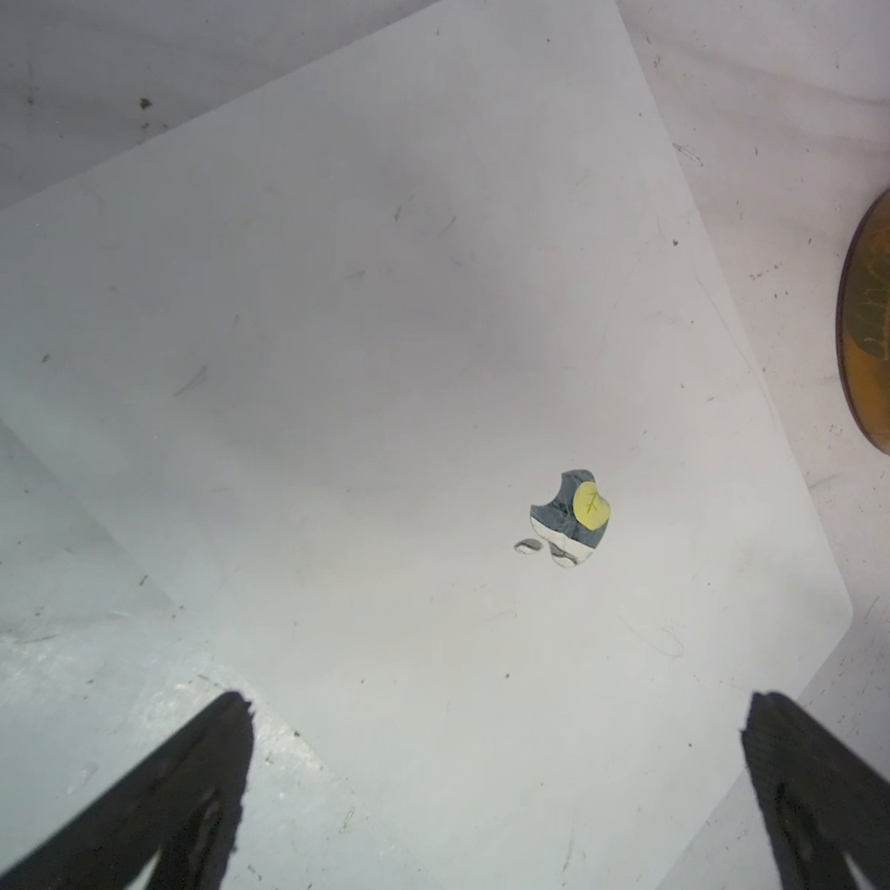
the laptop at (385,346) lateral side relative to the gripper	left
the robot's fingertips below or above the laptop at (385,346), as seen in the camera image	below
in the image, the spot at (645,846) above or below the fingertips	below
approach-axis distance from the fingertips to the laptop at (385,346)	9 centimetres
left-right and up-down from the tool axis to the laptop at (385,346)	left 4 centimetres and up 4 centimetres
